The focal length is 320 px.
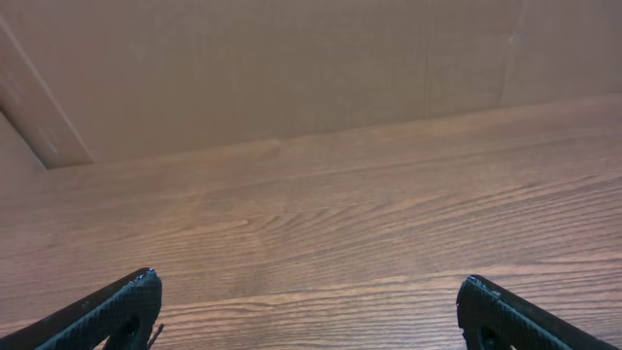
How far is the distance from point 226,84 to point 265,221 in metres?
0.285

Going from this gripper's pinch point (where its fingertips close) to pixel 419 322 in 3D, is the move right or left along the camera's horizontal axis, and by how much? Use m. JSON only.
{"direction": "right", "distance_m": 0.088}

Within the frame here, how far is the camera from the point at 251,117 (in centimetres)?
59.2

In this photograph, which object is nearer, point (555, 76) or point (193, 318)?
point (193, 318)

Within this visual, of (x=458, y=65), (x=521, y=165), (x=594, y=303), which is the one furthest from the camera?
(x=458, y=65)

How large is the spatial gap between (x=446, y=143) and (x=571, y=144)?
0.172 m

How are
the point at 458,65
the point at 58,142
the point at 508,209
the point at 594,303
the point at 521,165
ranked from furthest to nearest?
the point at 58,142 → the point at 458,65 → the point at 521,165 → the point at 508,209 → the point at 594,303

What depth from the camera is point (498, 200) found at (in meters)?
0.373

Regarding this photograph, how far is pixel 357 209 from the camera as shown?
395 mm

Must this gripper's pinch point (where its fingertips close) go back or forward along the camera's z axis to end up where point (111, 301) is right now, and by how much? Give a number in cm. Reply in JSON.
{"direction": "back", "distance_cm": 2.3}

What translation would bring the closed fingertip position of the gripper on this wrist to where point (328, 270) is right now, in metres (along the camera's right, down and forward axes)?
(0.017, 0.061, 0.221)

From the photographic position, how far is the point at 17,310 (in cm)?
32.7

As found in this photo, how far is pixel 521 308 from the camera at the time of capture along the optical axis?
0.232 ft

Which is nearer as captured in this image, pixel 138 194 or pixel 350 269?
pixel 350 269

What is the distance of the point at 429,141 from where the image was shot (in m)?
0.526

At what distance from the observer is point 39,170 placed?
64.3 cm

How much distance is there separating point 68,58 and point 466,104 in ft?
2.321

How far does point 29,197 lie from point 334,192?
545 mm

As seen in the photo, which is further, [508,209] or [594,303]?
[508,209]

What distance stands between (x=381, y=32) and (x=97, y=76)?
49.1 centimetres

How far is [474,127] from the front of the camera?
0.549 meters

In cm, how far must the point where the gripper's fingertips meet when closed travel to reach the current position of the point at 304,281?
22.4

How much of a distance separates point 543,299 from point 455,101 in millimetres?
422

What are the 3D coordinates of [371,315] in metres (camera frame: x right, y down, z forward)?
(0.050, 0.118, 0.266)

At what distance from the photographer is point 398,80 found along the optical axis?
567 millimetres

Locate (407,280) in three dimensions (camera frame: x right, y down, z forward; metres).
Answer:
(0.089, 0.097, 0.293)

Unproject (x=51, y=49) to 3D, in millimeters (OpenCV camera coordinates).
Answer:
(-429, -209, 513)
